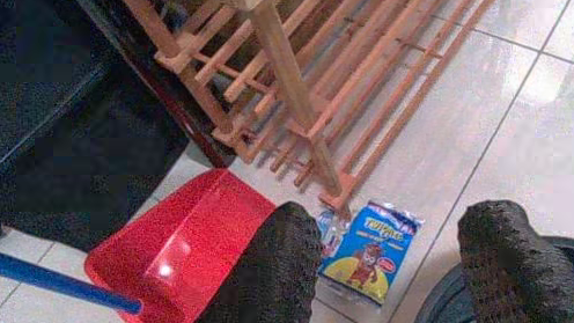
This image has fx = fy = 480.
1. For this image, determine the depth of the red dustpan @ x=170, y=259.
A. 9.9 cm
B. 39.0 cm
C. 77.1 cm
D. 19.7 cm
C
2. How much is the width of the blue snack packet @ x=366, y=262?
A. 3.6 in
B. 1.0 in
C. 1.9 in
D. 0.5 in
A
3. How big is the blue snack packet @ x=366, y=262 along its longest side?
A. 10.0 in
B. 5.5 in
B
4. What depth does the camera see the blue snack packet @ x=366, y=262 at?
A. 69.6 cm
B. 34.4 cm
A
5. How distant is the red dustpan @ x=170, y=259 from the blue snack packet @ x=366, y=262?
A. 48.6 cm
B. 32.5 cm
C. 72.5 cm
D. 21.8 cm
B
